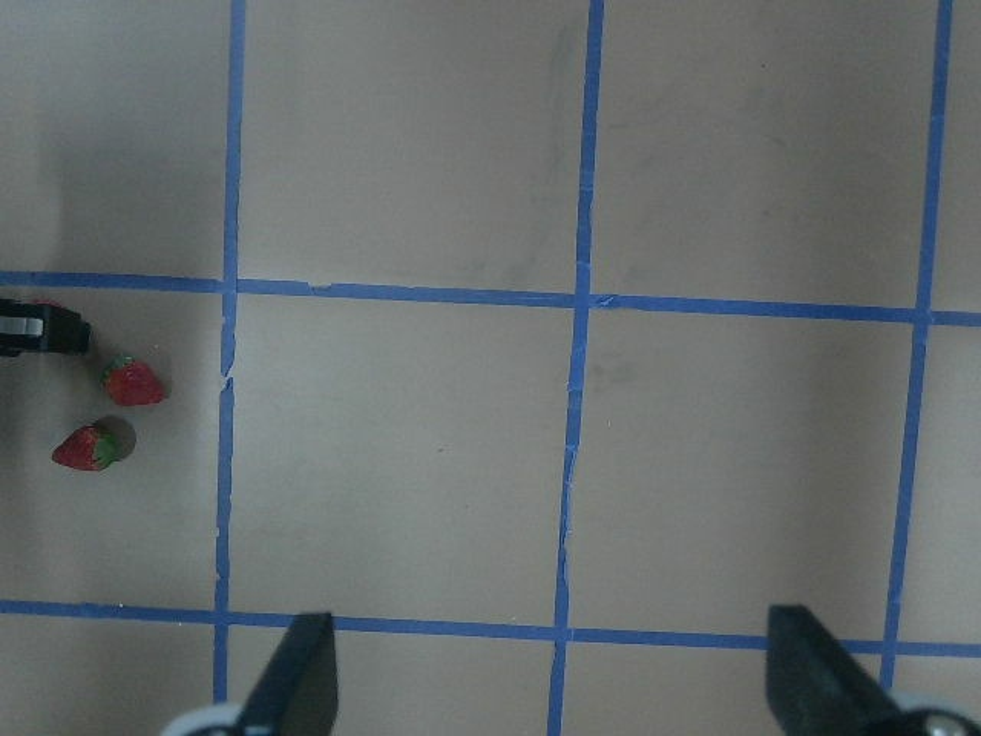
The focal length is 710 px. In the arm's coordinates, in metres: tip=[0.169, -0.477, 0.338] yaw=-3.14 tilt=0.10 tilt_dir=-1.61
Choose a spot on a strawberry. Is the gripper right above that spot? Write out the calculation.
Strawberry: at (89, 445)
Spot straight below the gripper: (514, 449)
Gap right in the image ≈ -0.282 m
Gap up in the image ≈ 0.011 m
Image right, in the arm's axes = (cos(yaw), sin(yaw)) = (cos(-3.14), sin(-3.14)) = (-1.000, -0.002)
Image up, in the arm's axes = (-sin(yaw), cos(yaw)) = (0.002, -1.000)
Move = gap right × image right + gap up × image up = -0.282 × (-1.000, -0.002) + 0.011 × (0.002, -1.000) = (0.282, -0.010) m
Target = tip + move = (0.169, -0.477) + (0.282, -0.010) = (0.451, -0.487) m
Distance to move = √(0.282² + (-0.010)²) = 0.282 m
Lined up (within 0.02 m)? 0.282 ≥ 0.02, so no
